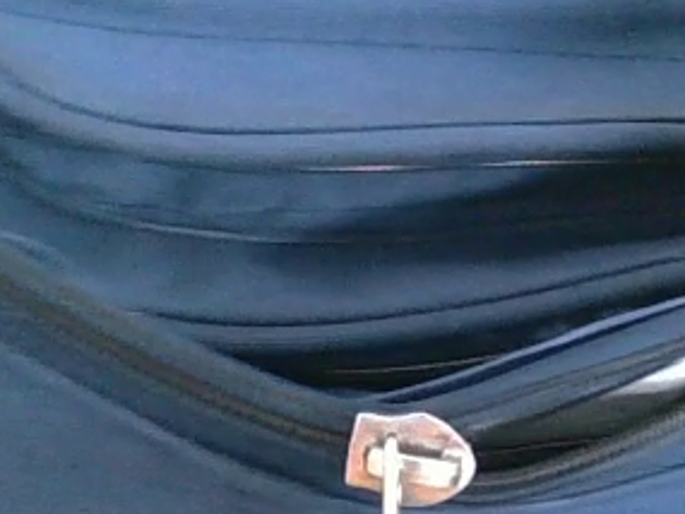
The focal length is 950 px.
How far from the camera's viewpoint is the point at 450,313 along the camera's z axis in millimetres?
168

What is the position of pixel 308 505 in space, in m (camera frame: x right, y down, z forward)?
(-0.004, 0.033, 0.123)

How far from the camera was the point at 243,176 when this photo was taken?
0.17 m

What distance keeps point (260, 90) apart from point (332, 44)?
2.2 centimetres

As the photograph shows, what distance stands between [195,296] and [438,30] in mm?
77

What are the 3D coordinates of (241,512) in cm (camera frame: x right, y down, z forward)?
(-1.4, 3.5, 12.8)

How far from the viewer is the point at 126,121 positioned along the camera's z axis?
0.16 metres

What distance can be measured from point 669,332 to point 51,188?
4.15 inches

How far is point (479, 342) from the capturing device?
0.17 m

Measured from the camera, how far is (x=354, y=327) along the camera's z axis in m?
0.17

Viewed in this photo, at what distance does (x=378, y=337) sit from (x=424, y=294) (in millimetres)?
13

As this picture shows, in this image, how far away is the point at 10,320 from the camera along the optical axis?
132mm

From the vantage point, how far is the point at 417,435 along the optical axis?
9.7cm

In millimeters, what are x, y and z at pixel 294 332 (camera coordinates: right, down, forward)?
(-8, 13, 164)

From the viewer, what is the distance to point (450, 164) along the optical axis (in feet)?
0.58

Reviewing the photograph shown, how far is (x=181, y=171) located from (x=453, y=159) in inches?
1.94

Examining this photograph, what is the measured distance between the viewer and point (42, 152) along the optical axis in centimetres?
16.4
